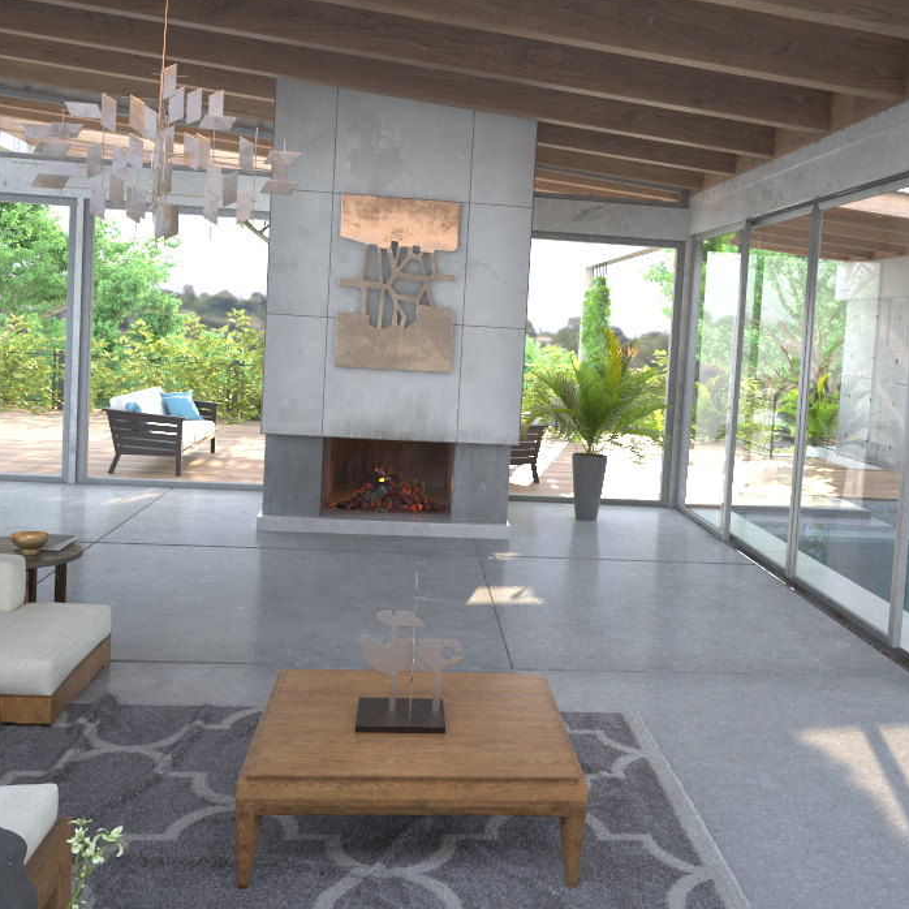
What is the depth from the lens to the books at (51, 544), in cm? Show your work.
Opposite edges: (20, 551), (77, 536)
Actual span parallel to the image plane ≈ 30.8 cm
Apparent span = sqrt((77 - 20)^2 + (551 - 536)^2) = 59 px
Focal length ≈ 1150 px
Depth = focal length * actual span / apparent span = 1150 * 30.8 / 59 = 600.3 cm
